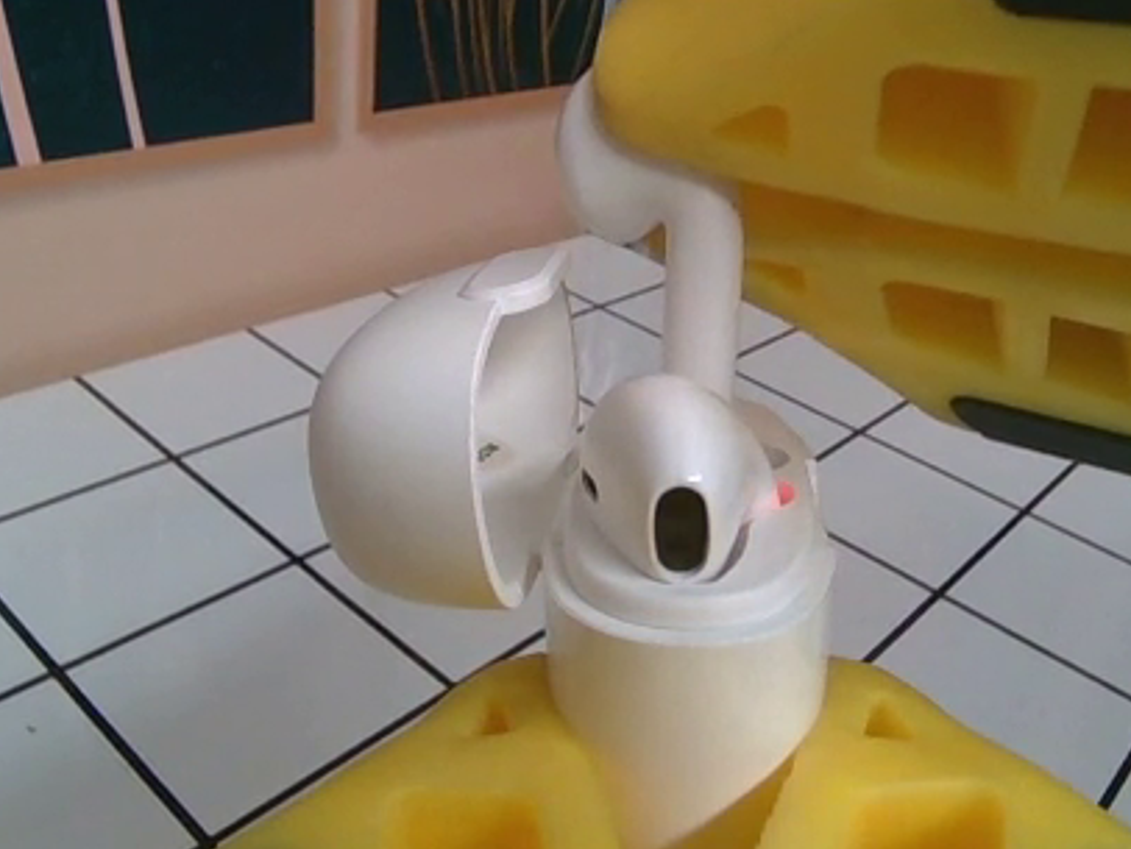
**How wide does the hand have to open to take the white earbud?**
Approximately 1.3 centimeters.

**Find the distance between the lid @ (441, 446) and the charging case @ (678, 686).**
Approximately 2.2 centimeters.

